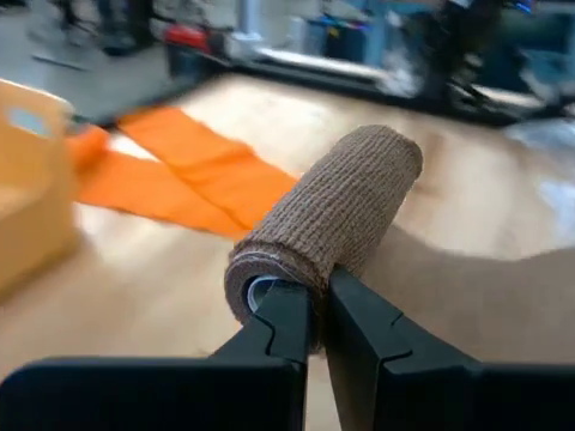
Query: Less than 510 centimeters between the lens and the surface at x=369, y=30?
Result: Yep
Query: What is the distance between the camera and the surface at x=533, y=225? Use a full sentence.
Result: Measured from the camera, the surface at x=533, y=225 is 40.2 centimeters away.
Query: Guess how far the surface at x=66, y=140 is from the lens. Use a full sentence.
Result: Measured from the camera, the surface at x=66, y=140 is 29.5 centimeters away.
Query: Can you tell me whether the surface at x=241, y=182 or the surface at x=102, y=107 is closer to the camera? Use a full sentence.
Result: Between the surface at x=241, y=182 and the surface at x=102, y=107, the lens is nearest to the surface at x=241, y=182.
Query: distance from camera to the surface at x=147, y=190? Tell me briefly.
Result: The depth of the surface at x=147, y=190 is 41.8 centimeters.
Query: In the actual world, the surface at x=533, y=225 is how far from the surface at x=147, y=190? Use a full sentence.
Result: The Euclidean distance from the surface at x=533, y=225 to the surface at x=147, y=190 measures 40.6 centimeters.
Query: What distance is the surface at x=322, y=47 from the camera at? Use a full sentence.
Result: From the viewpoint of this photo, the surface at x=322, y=47 is 242.1 centimeters away.
